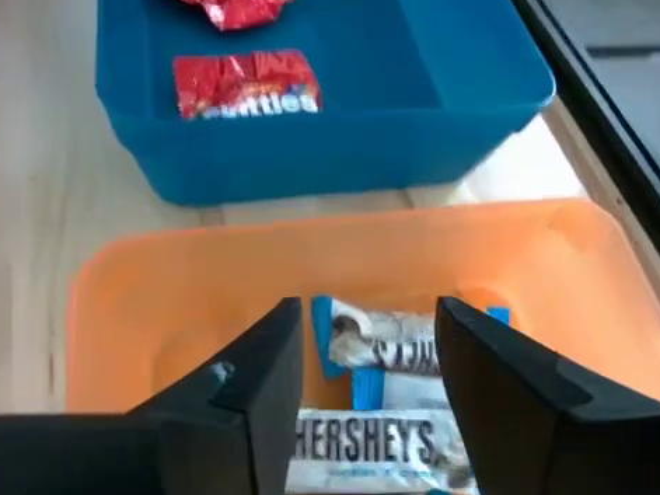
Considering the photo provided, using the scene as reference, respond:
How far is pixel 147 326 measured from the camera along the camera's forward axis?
6.66 inches

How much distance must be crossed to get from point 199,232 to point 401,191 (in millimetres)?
129

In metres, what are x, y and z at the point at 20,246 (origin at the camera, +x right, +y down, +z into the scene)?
(-0.130, -0.001, 0.192)

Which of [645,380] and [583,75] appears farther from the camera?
[583,75]

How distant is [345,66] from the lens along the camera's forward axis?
27.1cm

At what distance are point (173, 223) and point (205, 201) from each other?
0.058ft

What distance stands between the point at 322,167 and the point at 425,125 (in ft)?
0.154

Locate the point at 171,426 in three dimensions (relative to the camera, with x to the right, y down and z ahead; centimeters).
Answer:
(-1.3, 1.4, 3.7)

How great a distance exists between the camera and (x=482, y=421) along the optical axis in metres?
0.083

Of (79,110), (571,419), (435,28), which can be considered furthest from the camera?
(435,28)

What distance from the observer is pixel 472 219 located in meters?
0.166

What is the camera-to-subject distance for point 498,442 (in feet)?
0.256

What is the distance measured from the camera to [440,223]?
0.164 metres

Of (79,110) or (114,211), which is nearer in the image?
(114,211)

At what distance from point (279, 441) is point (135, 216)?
160mm

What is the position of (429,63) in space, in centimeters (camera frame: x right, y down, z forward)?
(6.2, -11.4, 28.0)

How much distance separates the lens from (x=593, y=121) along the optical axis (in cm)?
27.7

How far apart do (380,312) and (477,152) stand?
3.53 inches

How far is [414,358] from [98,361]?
10.9 centimetres

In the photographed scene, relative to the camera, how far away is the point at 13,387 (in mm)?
168

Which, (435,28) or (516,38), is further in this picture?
(435,28)

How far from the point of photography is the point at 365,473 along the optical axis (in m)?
0.155

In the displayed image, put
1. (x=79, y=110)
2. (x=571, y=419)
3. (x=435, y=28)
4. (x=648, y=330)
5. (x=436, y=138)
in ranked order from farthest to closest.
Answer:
(x=435, y=28), (x=79, y=110), (x=436, y=138), (x=648, y=330), (x=571, y=419)
